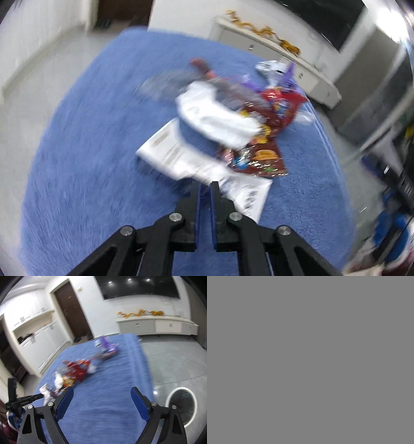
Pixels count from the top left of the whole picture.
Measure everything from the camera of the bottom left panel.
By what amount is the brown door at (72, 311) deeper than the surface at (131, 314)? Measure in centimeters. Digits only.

72.5

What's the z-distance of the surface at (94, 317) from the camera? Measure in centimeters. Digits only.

136.1

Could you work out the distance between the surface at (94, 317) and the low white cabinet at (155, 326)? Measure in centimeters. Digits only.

113.8

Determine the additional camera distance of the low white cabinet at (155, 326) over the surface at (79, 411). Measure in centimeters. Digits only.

74.2

